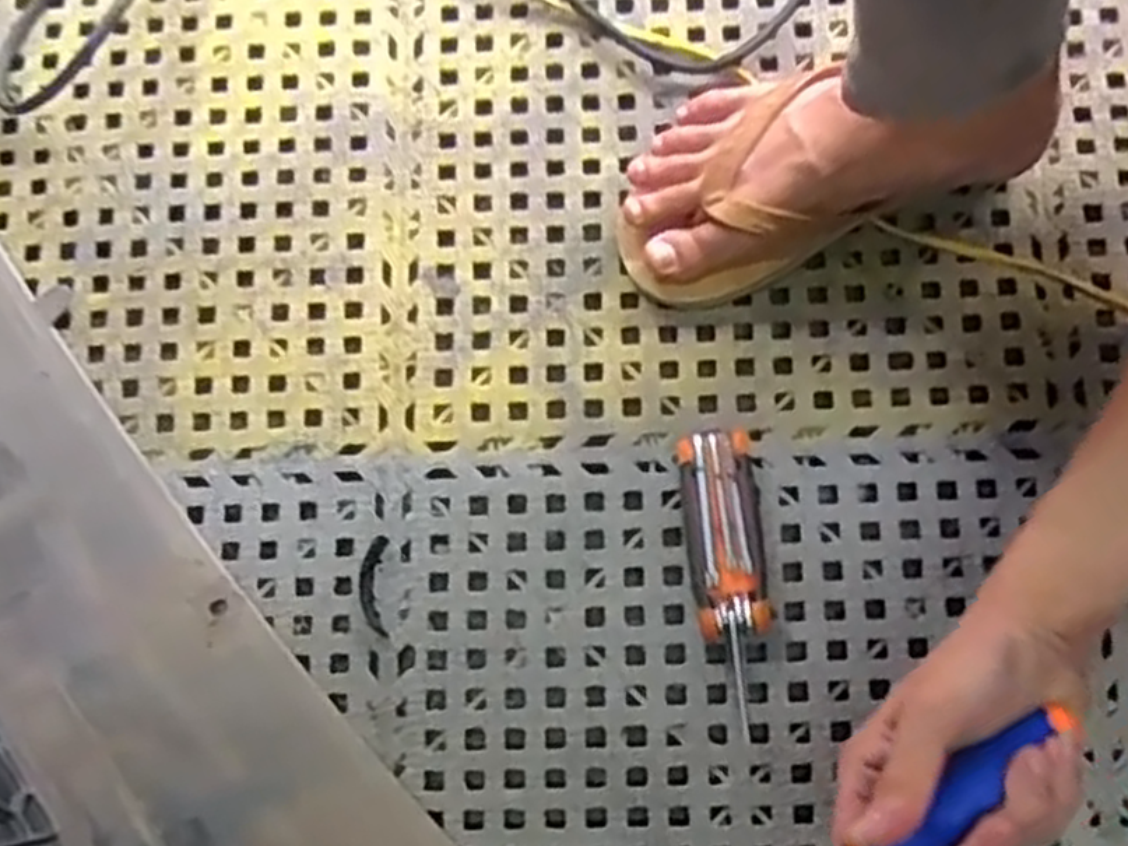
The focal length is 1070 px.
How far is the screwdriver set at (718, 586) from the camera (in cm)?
59.7
